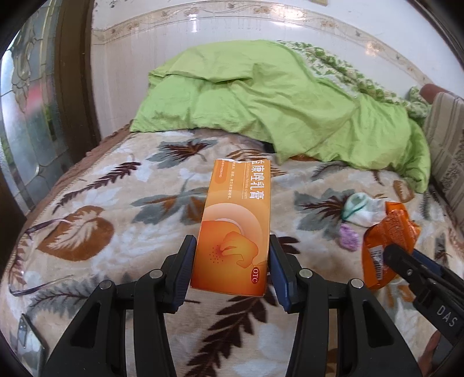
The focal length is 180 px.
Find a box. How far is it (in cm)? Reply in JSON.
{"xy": [232, 246], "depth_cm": 10.5}
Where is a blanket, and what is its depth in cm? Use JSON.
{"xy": [257, 89], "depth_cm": 37.3}
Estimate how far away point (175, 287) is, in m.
0.070
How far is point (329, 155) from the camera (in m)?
0.437
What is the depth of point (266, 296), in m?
0.162
